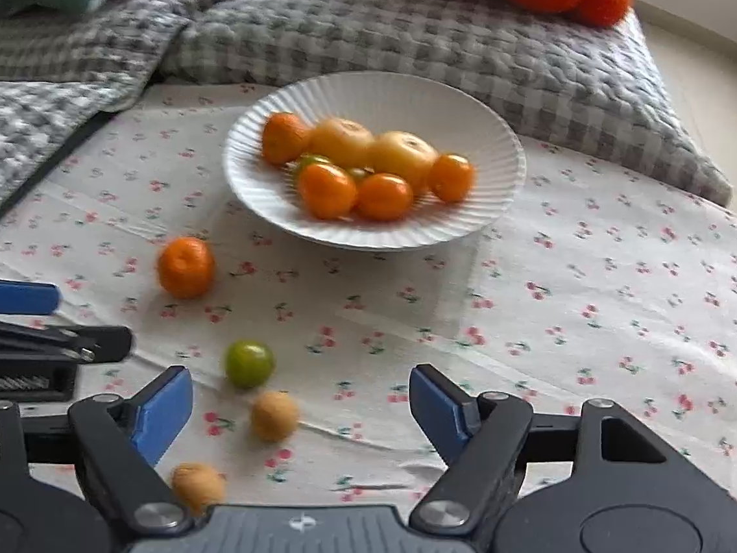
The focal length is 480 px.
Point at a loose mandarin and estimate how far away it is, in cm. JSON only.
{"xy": [186, 266], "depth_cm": 29.0}
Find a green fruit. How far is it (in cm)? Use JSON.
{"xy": [250, 363], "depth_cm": 25.0}
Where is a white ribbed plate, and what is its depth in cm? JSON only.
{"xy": [253, 197], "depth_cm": 30.5}
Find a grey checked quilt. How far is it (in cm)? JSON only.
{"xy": [369, 22], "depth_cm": 43.2}
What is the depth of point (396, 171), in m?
0.313
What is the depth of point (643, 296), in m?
0.277
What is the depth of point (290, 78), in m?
0.461
